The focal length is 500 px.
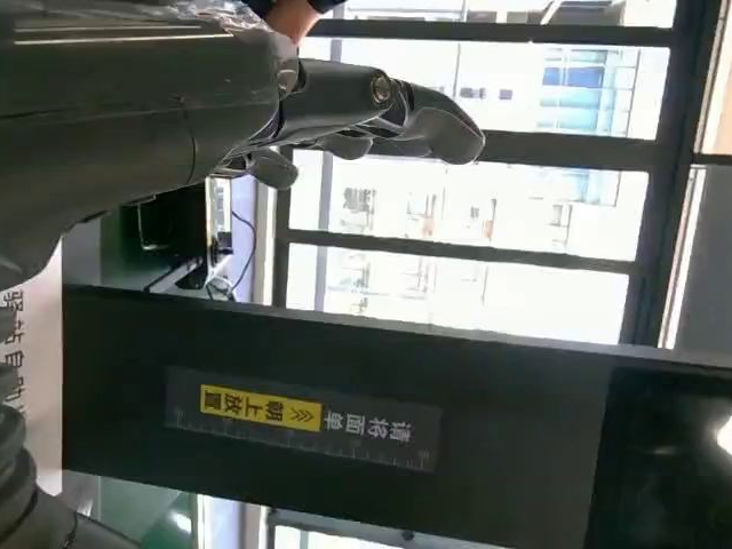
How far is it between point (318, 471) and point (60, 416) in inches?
7.84

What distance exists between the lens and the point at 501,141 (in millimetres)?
2733

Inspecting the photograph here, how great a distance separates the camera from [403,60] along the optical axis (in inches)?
112.19

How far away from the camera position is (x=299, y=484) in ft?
1.12

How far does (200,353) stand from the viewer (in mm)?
343

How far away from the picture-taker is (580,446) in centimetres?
30.9

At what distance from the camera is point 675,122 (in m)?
2.49

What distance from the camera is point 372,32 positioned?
2870mm

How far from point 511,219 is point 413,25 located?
122.2 centimetres

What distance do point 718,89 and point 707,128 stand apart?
0.18 meters

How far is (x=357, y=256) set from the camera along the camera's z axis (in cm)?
299.6

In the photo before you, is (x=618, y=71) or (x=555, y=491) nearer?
(x=555, y=491)

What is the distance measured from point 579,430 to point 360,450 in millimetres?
139

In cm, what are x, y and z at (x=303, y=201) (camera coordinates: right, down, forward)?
(-38.7, -44.7, 305.5)

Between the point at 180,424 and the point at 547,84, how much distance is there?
9.116ft

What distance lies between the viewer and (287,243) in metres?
3.11

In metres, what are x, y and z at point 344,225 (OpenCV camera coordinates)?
(-0.130, -0.292, 2.995)

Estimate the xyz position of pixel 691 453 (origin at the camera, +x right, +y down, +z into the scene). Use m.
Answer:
(0.192, 0.106, 0.297)

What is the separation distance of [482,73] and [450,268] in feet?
3.55

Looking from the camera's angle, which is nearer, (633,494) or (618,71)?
(633,494)

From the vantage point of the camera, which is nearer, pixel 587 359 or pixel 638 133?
pixel 587 359
